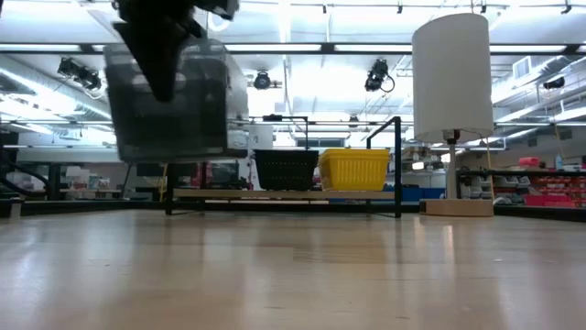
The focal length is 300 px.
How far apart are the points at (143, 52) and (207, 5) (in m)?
0.081
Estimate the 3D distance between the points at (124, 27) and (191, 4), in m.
0.078
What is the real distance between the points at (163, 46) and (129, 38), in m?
0.032
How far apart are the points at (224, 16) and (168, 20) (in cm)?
7.3
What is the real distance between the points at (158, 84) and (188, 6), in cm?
9.2
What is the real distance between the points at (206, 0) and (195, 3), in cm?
3.2
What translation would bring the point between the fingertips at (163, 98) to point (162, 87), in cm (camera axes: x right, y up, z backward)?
0.3, 0.9, 1.0
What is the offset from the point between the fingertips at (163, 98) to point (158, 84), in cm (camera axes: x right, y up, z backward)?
0.0, 1.2, 1.1
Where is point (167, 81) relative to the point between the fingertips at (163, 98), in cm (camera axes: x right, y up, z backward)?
0.8, 1.6, 1.0
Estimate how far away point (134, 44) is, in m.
0.292
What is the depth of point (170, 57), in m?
0.320
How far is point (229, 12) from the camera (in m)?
0.309
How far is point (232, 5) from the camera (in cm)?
30.9
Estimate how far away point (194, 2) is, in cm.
31.3
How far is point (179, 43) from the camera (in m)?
0.320
